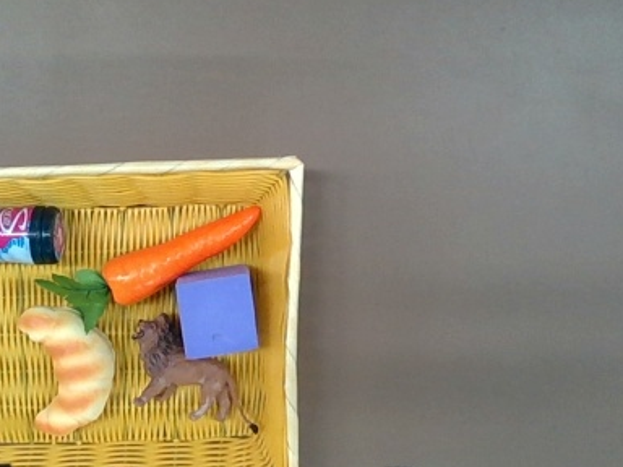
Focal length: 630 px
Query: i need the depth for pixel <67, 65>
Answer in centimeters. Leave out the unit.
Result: 51.0
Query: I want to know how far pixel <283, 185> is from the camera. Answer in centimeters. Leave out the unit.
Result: 49.8
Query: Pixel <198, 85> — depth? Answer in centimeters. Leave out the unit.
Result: 52.6
